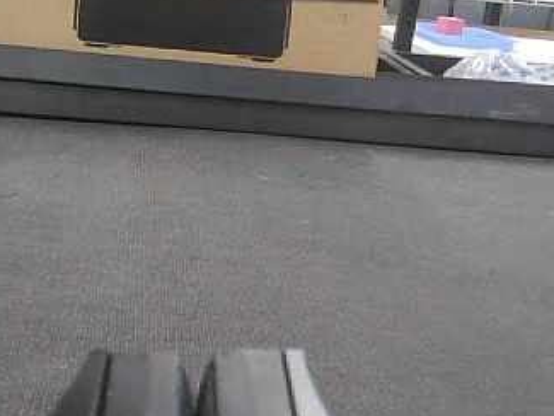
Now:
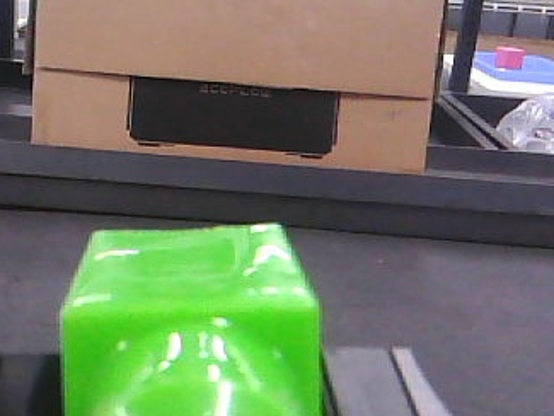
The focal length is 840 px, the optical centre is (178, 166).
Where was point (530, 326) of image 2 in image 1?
[482, 206]
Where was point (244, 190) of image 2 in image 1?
[194, 92]
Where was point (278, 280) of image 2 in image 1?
moved
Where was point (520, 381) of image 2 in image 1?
[475, 243]
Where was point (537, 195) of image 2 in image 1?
[486, 98]
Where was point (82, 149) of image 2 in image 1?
[26, 47]
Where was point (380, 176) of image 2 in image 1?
[332, 78]
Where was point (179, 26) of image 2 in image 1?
out of view
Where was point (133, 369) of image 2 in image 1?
out of view
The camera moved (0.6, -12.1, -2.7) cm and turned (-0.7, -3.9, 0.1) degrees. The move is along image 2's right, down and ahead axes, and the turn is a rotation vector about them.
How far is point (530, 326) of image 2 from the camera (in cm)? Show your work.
Same point in image 1: (482, 206)
Lens distortion: small
With the camera's turn undone = (482, 206) rotated by (0.7, 3.9, -0.1) degrees = (548, 196)
Shift in y = 196 - 326 = -130 px
Pixels from centre = 196 - 166 = 30 px
Depth = (focal length * move down - pixels from centre * move ahead) / shift = (840 * (-12.1) - 30 * (-2.7)) / (-130) = (-10164 - (-81)) / (-130) = -10083 / (-130) = 77.6 cm
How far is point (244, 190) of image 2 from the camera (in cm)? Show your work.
Same point in image 1: (194, 92)
Lens distortion: small
With the camera's turn undone = (194, 92) rotated by (0.7, 3.9, -0.1) degrees = (251, 81)
Shift in y = 81 - 190 = -109 px
Pixels from centre = 81 - 166 = -85 px
Depth = (focal length * move down - pixels from centre * move ahead) / shift = (840 * (-12.1) - (-85) * (-2.7)) / (-109) = (-10164 - 229.5) / (-109) = -10393.5 / (-109) = 95.4 cm
